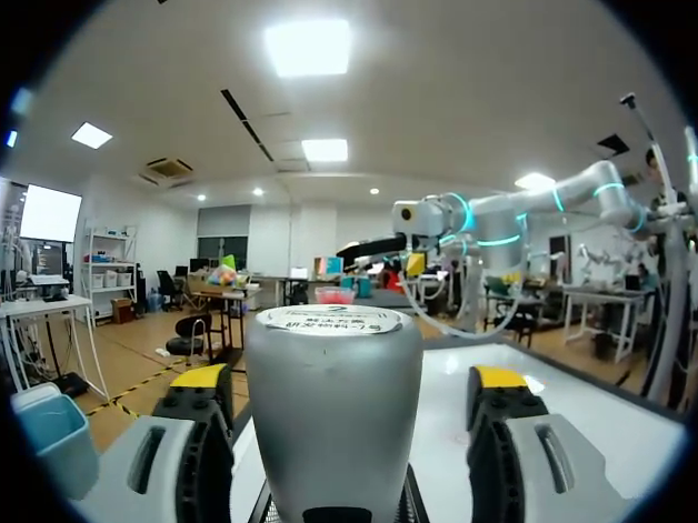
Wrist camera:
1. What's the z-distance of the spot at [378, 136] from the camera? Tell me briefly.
In this image, the depth of the spot at [378, 136] is roughly 266.0 centimeters.
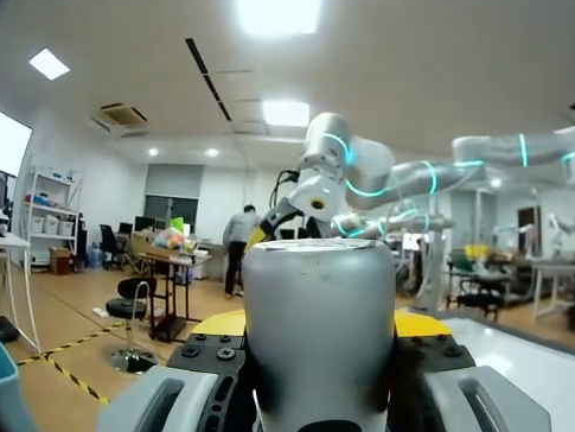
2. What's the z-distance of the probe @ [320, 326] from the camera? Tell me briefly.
In this image, the depth of the probe @ [320, 326] is roughly 6.6 centimeters.
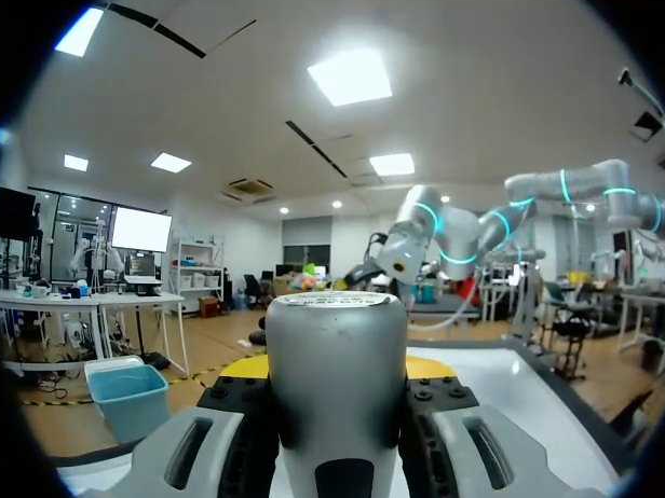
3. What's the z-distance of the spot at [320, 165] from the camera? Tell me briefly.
In this image, the depth of the spot at [320, 165] is roughly 338.3 centimeters.
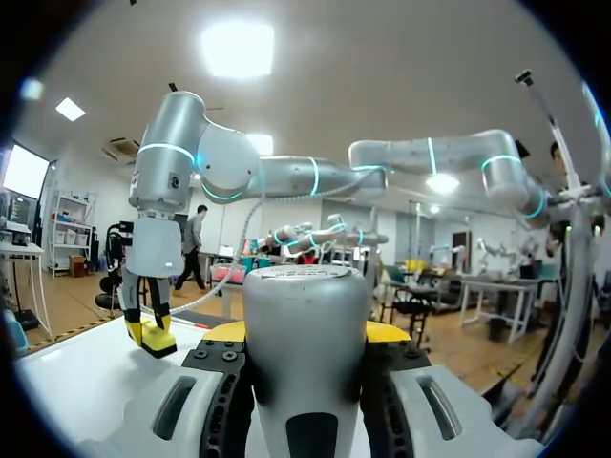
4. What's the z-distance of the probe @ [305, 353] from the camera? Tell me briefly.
In this image, the depth of the probe @ [305, 353] is roughly 6.4 centimeters.
